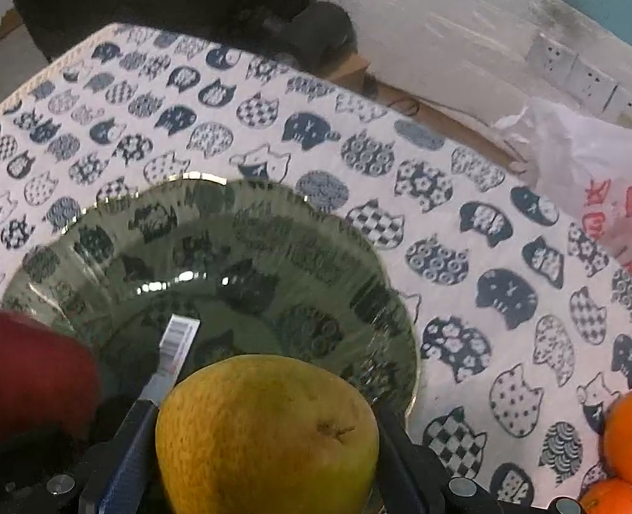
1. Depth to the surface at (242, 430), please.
3 in
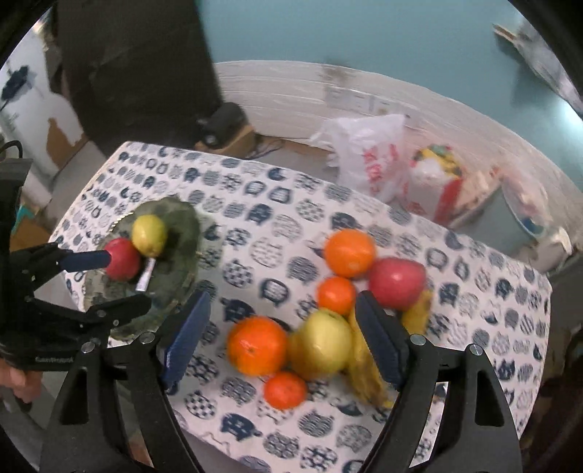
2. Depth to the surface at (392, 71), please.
19 in
